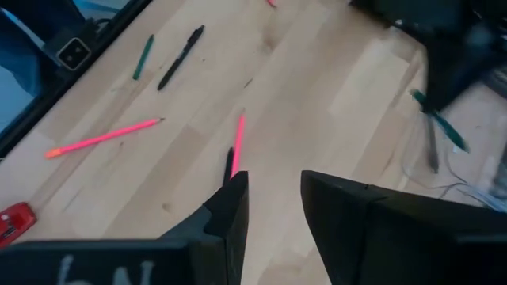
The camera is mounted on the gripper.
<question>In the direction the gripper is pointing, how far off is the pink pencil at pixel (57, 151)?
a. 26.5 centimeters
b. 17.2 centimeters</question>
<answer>a</answer>
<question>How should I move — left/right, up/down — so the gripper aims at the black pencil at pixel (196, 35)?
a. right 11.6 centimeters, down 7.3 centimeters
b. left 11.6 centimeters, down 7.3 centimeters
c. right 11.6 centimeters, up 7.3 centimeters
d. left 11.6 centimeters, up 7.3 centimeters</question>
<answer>d</answer>
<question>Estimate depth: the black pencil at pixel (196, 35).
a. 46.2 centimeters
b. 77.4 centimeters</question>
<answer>a</answer>
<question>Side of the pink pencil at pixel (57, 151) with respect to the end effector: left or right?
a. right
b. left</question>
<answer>b</answer>
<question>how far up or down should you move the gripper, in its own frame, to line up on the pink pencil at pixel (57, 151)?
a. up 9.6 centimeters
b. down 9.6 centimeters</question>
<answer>b</answer>
